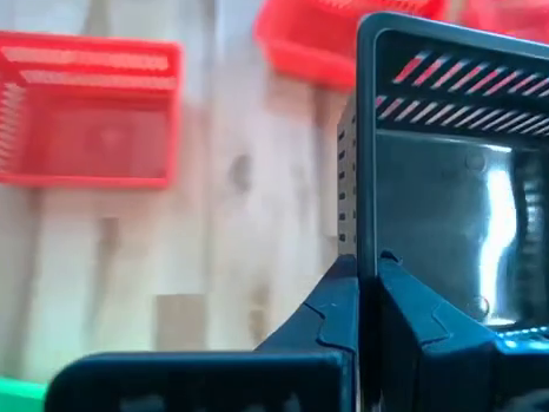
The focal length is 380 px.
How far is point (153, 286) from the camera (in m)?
0.302
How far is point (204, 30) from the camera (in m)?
0.366
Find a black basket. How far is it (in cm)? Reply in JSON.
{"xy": [518, 141], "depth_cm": 20.1}
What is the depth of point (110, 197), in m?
0.314
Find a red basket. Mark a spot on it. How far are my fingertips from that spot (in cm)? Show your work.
Where the fingertips would meet: at (361, 270), depth ≈ 10.9 cm
Red basket: at (63, 104), depth ≈ 32.6 cm
Forward = object depth - fingertip depth = 32.6 - 10.9 = 21.7 cm
Right of the fingertips ≈ -23.7 cm
Down from the fingertips ≈ -10.6 cm
Distance = √(forward² + right² + down²) = √(21.7² + (-23.7)² + (-10.6)²) = 33.8 cm
